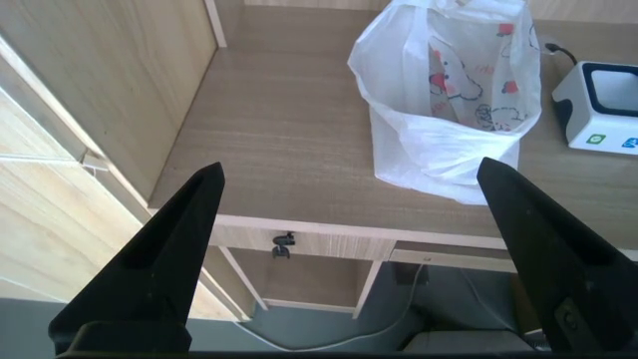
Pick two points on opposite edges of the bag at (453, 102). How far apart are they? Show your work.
True size ≈ 18.9 cm
Edges: (368, 102), (539, 102)
Size in pixels = 539 - 368 = 171 px
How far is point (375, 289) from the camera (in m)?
1.004
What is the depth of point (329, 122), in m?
0.465
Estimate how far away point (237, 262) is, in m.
0.633
